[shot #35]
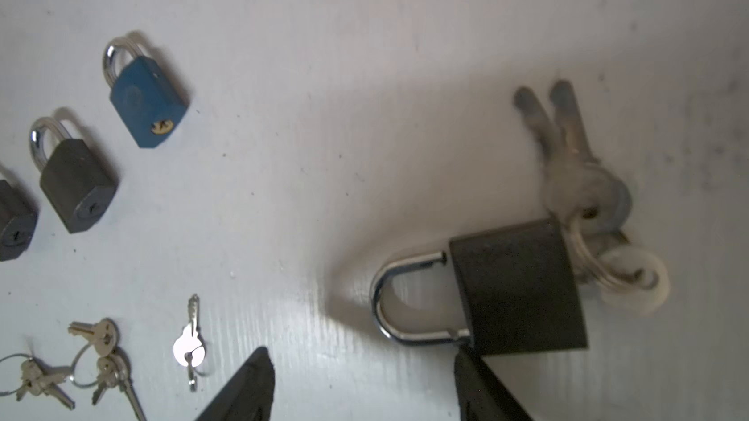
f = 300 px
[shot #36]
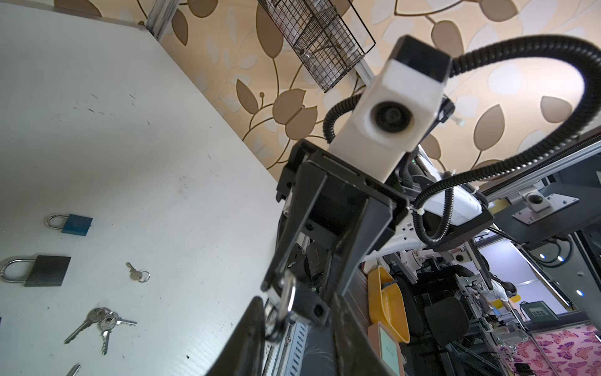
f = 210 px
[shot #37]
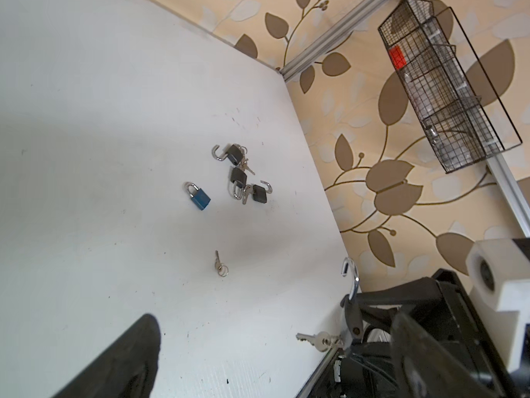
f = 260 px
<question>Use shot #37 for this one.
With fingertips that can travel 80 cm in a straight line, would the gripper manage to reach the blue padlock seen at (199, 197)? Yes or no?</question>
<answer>Yes</answer>
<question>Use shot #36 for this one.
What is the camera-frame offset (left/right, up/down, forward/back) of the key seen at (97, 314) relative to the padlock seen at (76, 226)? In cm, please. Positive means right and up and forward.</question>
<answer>(4.8, -10.1, -2.0)</answer>
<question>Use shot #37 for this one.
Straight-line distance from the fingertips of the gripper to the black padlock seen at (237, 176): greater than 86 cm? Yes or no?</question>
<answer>No</answer>
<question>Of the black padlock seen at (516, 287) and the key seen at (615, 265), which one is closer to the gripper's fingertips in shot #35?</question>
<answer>black padlock</answer>
